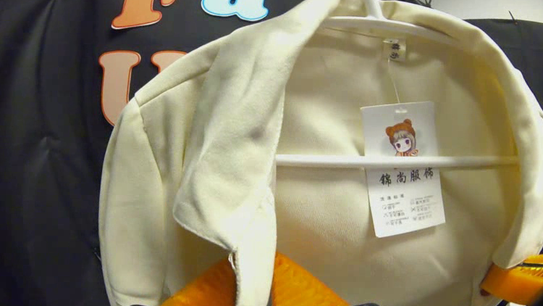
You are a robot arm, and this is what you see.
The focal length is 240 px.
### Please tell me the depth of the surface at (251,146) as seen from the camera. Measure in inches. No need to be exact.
It's roughly 4 inches from the lens.

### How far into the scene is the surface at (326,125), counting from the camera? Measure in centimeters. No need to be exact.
Maybe 15 centimeters.

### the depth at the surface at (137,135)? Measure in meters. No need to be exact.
Somewhere near 0.17 meters.

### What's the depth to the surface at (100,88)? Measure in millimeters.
The surface at (100,88) sits about 650 millimeters away.

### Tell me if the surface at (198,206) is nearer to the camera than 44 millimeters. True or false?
False

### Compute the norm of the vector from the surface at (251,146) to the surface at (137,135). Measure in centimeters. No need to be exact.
Roughly 11 centimeters.

